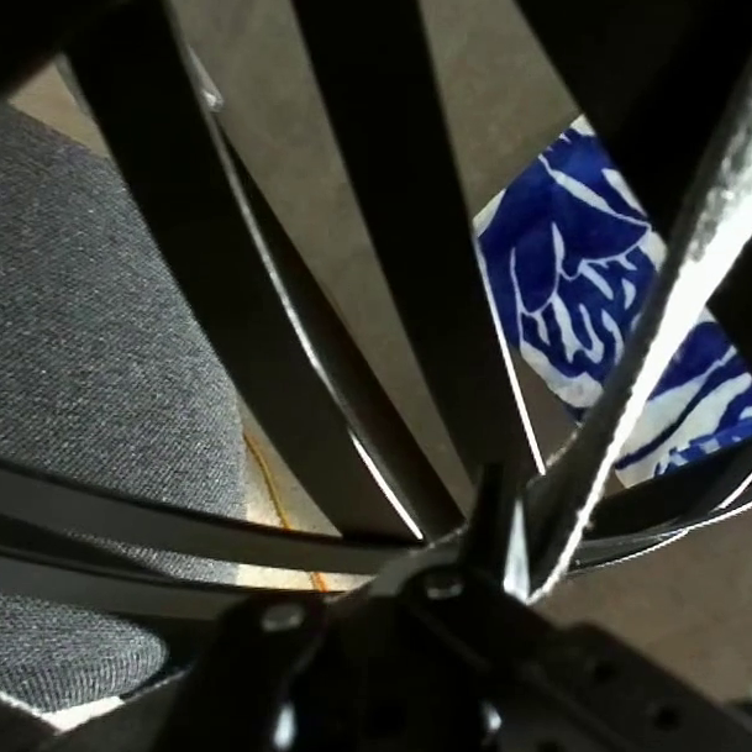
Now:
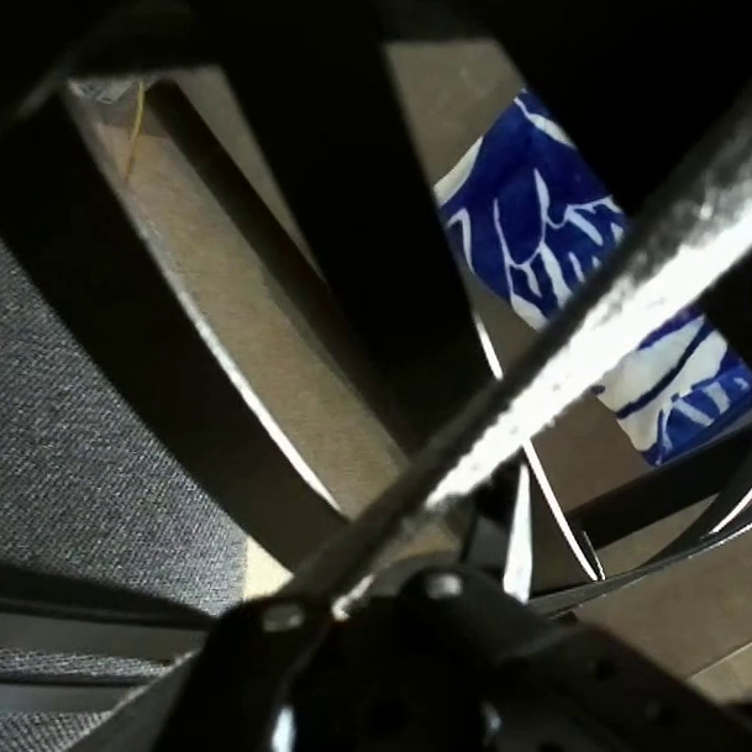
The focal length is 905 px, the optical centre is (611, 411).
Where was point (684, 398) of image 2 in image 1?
[681, 452]
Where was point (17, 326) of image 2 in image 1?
[52, 306]
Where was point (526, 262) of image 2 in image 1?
[538, 311]
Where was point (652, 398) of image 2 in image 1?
[651, 451]
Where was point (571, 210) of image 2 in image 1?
[584, 264]
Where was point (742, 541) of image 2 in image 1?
[731, 601]
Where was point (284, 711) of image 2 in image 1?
on the gripper
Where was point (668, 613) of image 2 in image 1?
hidden
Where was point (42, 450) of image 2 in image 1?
[62, 420]
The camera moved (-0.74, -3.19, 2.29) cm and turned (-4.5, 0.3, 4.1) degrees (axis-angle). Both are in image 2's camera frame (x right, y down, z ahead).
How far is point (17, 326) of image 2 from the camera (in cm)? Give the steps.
Same point in image 1: (52, 306)
Lens distortion: small
Without the rotation = (52, 306) rotated by (4.5, -0.3, -4.1) degrees = (31, 274)
Disparity in y = 274 - 326 = -52 px
Pixels from centre = 274 - 411 = -137 px
Depth = (focal length · move down - pixels from centre · move ahead) / disparity = (905 · (-3.19) - (-137) · 2.29) / (-52) = (-2886.95 - (-313.73)) / (-52) = -2573.22 / (-52) = 49.5 cm
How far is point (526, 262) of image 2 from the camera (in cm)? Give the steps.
Same point in image 1: (538, 311)
Lens distortion: small
Without the rotation = (538, 311) rotated by (4.5, -0.3, -4.1) degrees = (523, 244)
Disparity in y = 244 - 262 = -18 px
Pixels from centre = 244 - 411 = -167 px
Depth = (focal length · move down - pixels from centre · move ahead) / disparity = (905 · (-3.19) - (-167) · 2.29) / (-18) = (-2886.95 - (-382.43)) / (-18) = -2504.52 / (-18) = 139.1 cm
